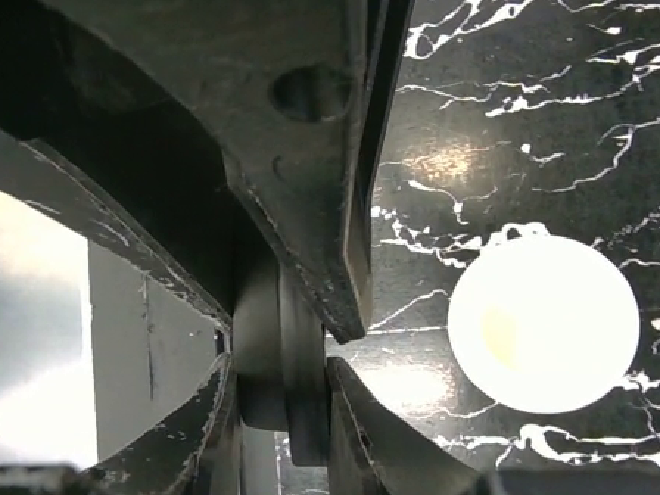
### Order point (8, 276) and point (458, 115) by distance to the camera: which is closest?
Point (458, 115) is in front.

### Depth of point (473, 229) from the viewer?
The camera is 400 millimetres from point (473, 229).

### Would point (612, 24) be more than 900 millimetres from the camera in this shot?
No.

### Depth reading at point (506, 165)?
399 millimetres from the camera.

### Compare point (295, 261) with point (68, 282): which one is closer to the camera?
Point (295, 261), I think.

